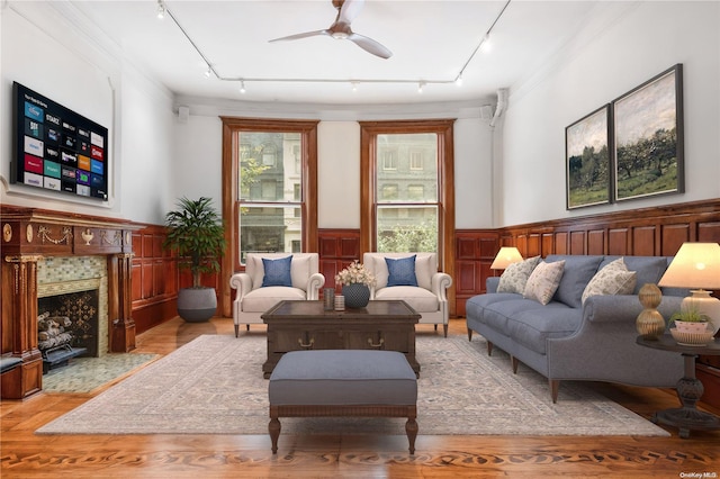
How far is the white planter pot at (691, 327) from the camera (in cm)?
274.5
